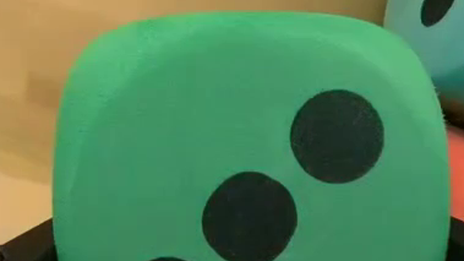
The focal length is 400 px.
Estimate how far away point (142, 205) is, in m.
0.072
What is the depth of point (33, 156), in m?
0.183
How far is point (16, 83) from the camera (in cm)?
17.0
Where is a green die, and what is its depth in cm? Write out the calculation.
Position in the image: (252, 189)
Edge pixels: (54, 192), (448, 192)
Apparent size = 448 - 54 = 394 px
True size: about 7.2 cm
Depth = focal length * true size / apparent size = 400 * 7.2 / 394 = 7.3 cm
